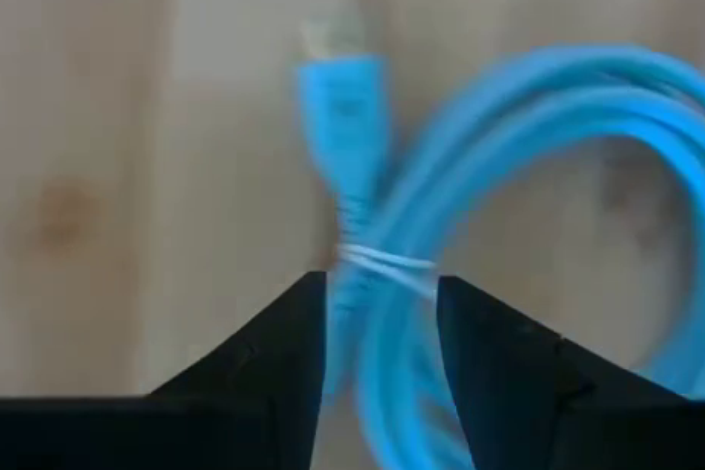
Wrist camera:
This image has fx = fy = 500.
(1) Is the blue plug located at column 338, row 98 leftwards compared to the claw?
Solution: Yes
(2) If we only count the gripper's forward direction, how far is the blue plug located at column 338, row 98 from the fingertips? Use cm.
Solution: 2.6 cm.
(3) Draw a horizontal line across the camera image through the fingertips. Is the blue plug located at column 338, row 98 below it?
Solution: No.
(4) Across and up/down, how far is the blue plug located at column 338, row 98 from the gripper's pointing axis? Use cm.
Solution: Left 1.0 cm, then up 4.0 cm.
